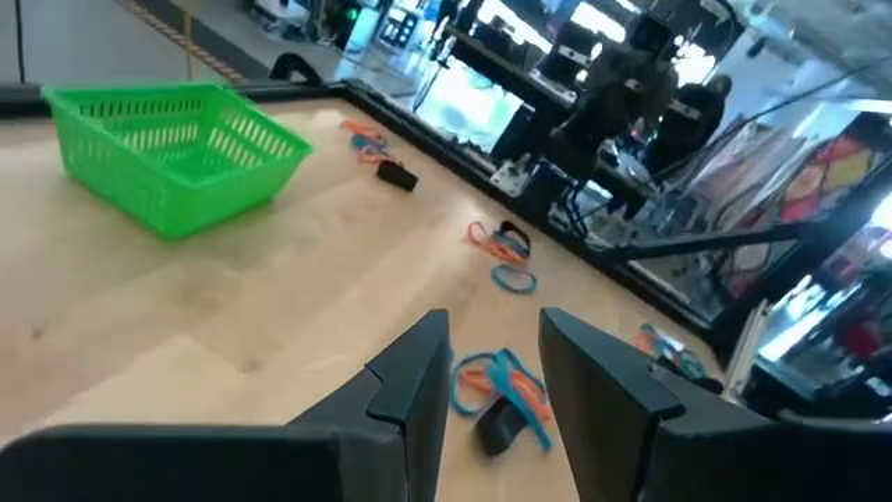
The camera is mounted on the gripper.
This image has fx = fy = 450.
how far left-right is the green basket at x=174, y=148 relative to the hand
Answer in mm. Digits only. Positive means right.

-249

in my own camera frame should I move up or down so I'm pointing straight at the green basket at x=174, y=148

up

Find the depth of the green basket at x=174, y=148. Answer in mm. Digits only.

387

